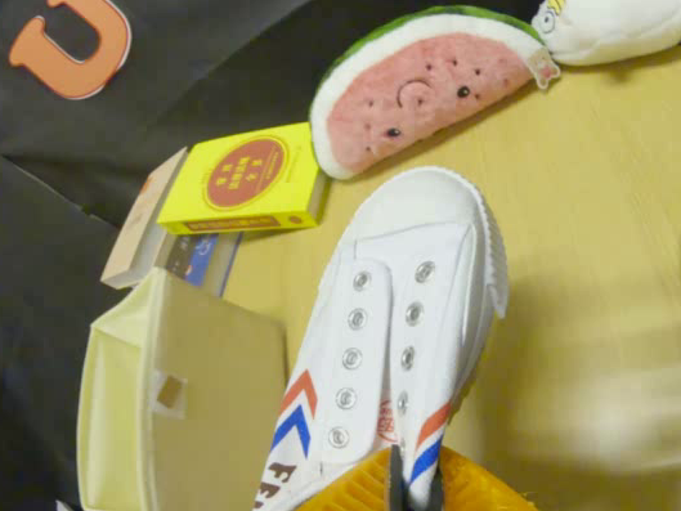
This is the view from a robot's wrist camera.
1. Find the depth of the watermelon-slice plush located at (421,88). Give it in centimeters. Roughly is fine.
40 cm
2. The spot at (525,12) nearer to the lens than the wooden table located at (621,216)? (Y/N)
N
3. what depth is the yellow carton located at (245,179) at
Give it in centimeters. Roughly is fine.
56 cm
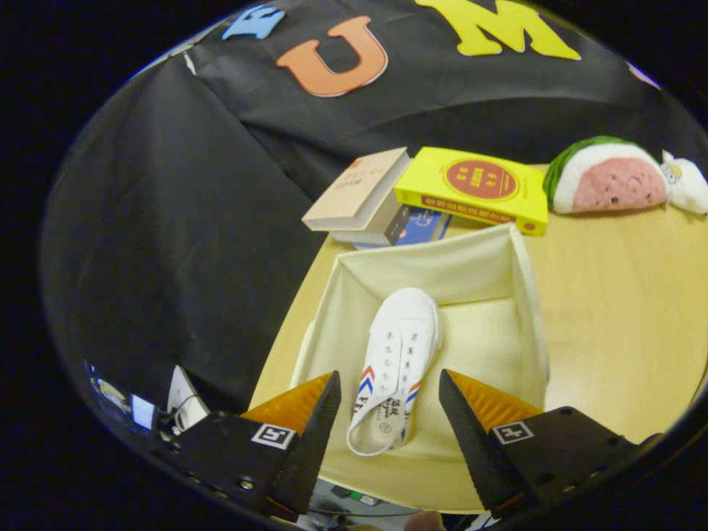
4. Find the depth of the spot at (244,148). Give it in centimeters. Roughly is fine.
69 cm
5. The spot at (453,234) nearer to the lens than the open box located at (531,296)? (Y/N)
N
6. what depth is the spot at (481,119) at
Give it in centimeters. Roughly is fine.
43 cm
